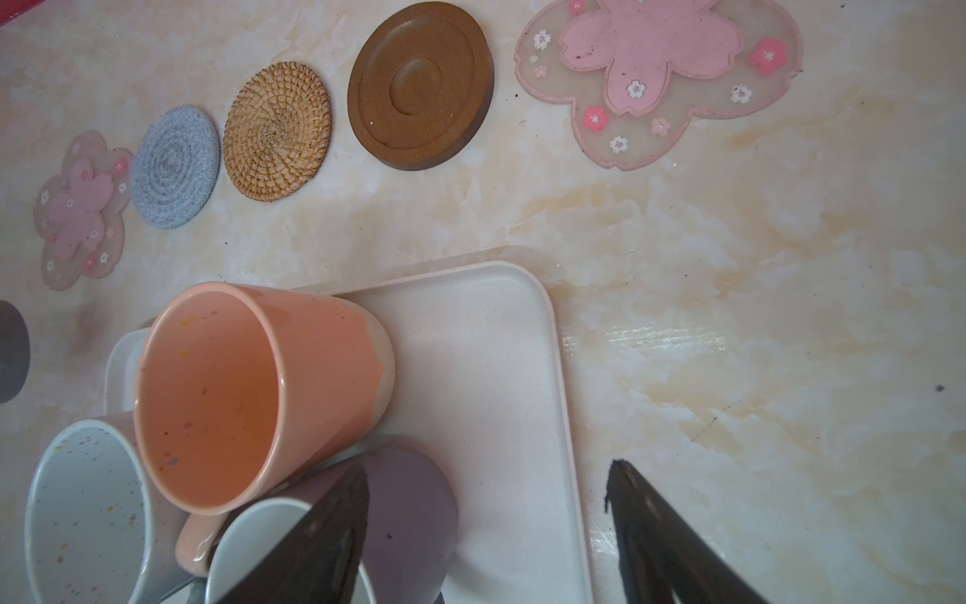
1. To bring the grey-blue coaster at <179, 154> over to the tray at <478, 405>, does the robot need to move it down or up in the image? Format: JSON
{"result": "down"}
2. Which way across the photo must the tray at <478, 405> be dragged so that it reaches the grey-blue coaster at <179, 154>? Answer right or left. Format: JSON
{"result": "left"}
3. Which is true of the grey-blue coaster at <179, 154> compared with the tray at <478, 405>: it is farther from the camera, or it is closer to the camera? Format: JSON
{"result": "farther"}
